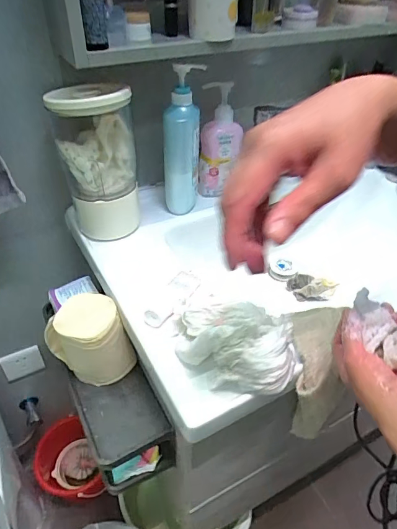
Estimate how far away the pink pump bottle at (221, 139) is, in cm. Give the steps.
Endpoints: (223, 81), (218, 196)
Physical size ~ 22.3 cm
Apparent size = sqrt((223 - 218)**2 + (196 - 81)**2) = 115 px
Focal length ~ 400 px
Depth = focal length * physical size / apparent size = 400 * 22.3 / 115 = 77.6 cm
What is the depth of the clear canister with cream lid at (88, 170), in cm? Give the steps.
Endpoints: (86, 84), (98, 241)
Physical size ~ 26.8 cm
Apparent size = sqrt((98 - 86)**2 + (241 - 84)**2) = 157 px
Depth = focal length * physical size / apparent size = 400 * 26.8 / 157 = 68.3 cm
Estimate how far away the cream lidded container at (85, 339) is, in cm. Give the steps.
Endpoints: (72, 296), (108, 385)
Physical size ~ 15.0 cm
Apparent size = sqrt((108 - 72)**2 + (385 - 296)**2) = 96 px
Depth = focal length * physical size / apparent size = 400 * 15.0 / 96 = 62.5 cm
